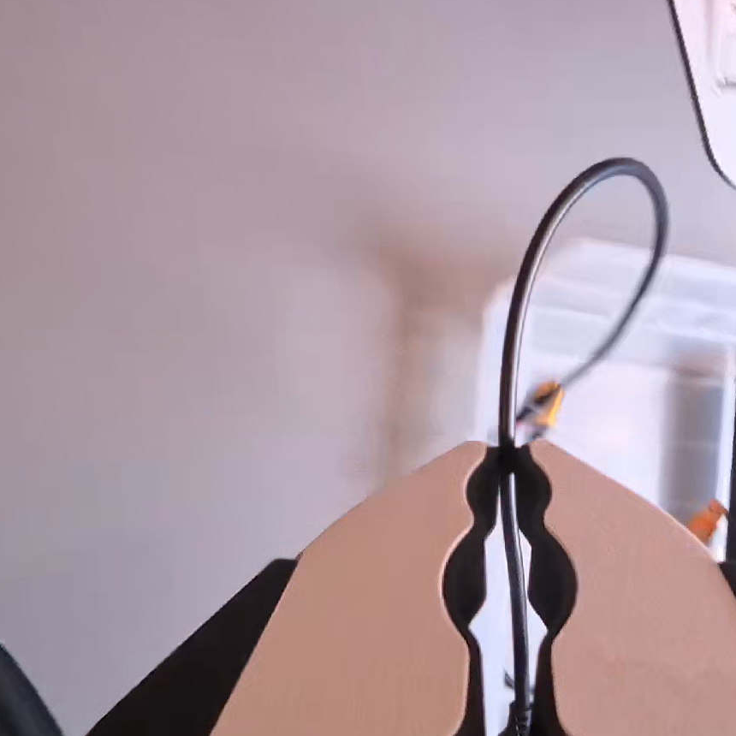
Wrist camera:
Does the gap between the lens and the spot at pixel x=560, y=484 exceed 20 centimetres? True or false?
false

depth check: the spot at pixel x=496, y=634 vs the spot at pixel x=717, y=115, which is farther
the spot at pixel x=717, y=115

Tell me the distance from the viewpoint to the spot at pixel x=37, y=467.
32.6 centimetres

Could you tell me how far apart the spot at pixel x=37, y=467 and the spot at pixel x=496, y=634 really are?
21.6 centimetres

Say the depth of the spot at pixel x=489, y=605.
31.9 centimetres

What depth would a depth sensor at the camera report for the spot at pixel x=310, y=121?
36.5 centimetres

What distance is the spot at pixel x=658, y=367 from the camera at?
35.1 centimetres

